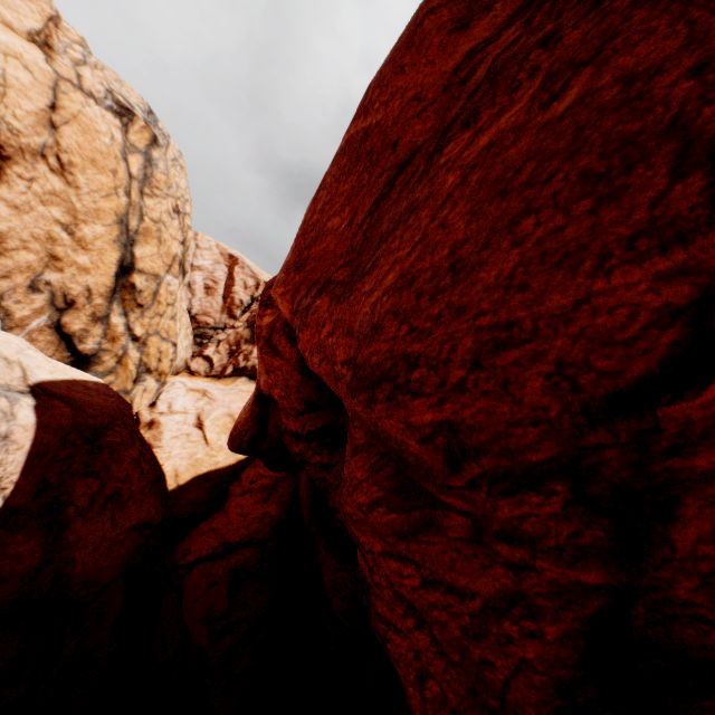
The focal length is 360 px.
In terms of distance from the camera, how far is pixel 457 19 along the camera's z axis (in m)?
3.94

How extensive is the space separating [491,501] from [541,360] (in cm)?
119

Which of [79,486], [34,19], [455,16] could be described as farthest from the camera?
[34,19]

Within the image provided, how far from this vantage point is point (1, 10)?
44.1 feet

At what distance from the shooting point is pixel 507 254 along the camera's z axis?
2.67 meters

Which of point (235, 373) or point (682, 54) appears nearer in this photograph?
point (682, 54)

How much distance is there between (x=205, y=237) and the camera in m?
43.4

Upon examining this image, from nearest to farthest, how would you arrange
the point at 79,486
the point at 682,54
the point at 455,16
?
the point at 682,54 → the point at 455,16 → the point at 79,486

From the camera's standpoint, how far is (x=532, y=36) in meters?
3.37

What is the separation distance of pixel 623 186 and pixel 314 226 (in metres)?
4.08

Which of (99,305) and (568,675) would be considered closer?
(568,675)

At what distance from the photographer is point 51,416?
15.9 feet

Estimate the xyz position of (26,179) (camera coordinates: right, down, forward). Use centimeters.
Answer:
(-1262, -679, 1362)

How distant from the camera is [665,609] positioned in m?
2.24

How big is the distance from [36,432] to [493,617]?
5.73m

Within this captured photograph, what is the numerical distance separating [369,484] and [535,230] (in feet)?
10.3

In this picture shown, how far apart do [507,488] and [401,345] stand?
4.58ft

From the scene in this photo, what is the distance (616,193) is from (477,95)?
208 cm

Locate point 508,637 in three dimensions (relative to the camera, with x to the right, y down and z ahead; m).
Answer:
(1.26, 2.33, 2.97)

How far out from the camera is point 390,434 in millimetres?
3426

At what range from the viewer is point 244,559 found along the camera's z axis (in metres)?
17.3

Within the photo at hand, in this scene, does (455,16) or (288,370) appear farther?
(288,370)

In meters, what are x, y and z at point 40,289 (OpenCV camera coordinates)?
(-13.32, -2.84, 15.04)
